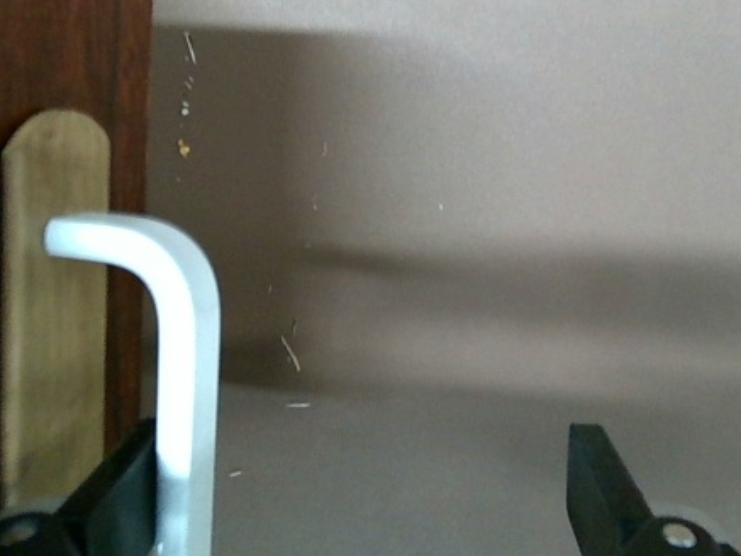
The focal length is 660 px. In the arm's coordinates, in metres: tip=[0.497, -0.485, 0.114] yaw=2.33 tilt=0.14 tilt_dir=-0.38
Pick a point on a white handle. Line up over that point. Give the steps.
White handle: pixel (143, 244)
Spot straight below the gripper: (431, 288)
Gap right in the picture ≈ -0.040 m
Gap up in the picture ≈ 0.057 m
Picture right, in the arm's axes = (cos(yaw), sin(yaw)) = (cos(2.33), sin(2.33)) = (-0.688, 0.725)
Picture up, in the arm's axes = (-sin(yaw), cos(yaw)) = (-0.725, -0.688)
Move = gap right * picture right + gap up * picture up = -0.040 * (-0.688, 0.725) + 0.057 * (-0.725, -0.688) = (-0.014, -0.068) m
Goal = tip + move = (0.497, -0.485) + (-0.014, -0.068) = (0.483, -0.553) m
Length of the move = sqrt((-0.014)^2 + (-0.068)^2) = 0.069 m
Lined up before the move (within 0.02 m)? 0.069 >= 0.02, so no
